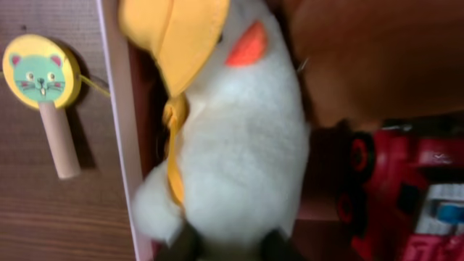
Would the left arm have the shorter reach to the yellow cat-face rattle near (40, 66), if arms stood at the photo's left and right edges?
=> yes
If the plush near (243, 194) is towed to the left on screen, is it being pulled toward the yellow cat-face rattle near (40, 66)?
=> yes
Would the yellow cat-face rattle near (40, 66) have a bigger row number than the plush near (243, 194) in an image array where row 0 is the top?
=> no
